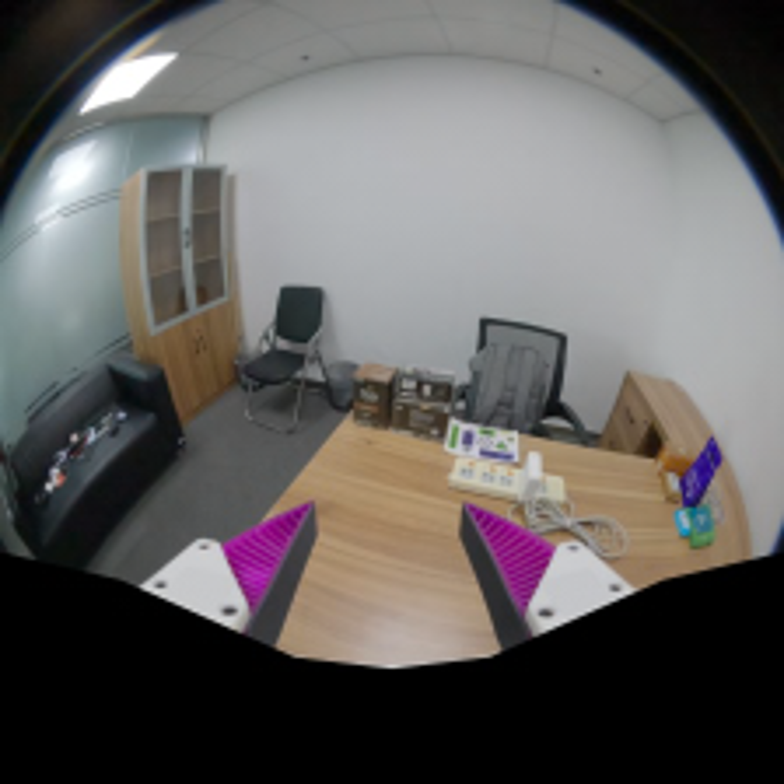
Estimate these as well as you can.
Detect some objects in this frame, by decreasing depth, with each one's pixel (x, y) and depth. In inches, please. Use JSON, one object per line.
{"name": "black office chair", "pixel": [299, 309], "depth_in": 76.9}
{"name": "wooden cabinet", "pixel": [173, 229], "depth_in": 51.0}
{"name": "black office chair", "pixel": [547, 344], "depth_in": 47.3}
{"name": "gray backpack", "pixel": [509, 383], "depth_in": 44.7}
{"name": "wooden cabinet", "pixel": [642, 421], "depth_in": 39.5}
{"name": "brown cardboard box", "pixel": [428, 421], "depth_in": 29.4}
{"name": "brown cardboard box", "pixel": [372, 386], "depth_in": 29.3}
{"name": "brown cardboard box", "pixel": [411, 383], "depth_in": 28.2}
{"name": "white power strip", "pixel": [502, 481], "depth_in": 24.1}
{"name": "white coiled cable", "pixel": [540, 516], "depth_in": 21.5}
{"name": "white power adapter", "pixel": [530, 484], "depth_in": 20.6}

